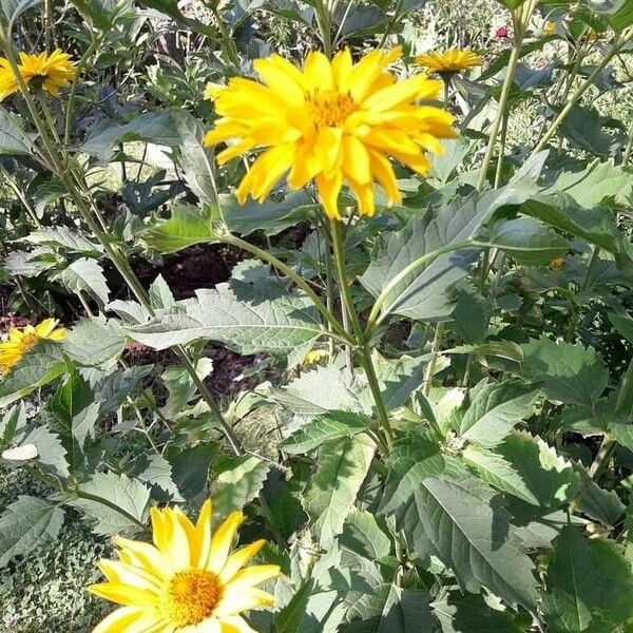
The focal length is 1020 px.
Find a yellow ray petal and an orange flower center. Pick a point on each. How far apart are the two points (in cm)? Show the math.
Yellow ray petal: pixel (224, 541), depth ≈ 33.3 cm
Orange flower center: pixel (191, 596), depth ≈ 31.7 cm
Difference across the image ≈ 1.6 cm
Depth difference = 33.3 − 31.7 = 1.6 cm
Straight-line distance = √(difference across the image² + depth difference²) = √(1.6² + 1.6²) = 2.3 cm
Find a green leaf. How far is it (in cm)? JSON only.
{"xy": [235, 322], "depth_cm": 33.1}
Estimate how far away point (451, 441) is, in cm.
33.7
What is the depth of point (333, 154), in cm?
27.1
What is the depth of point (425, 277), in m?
0.33
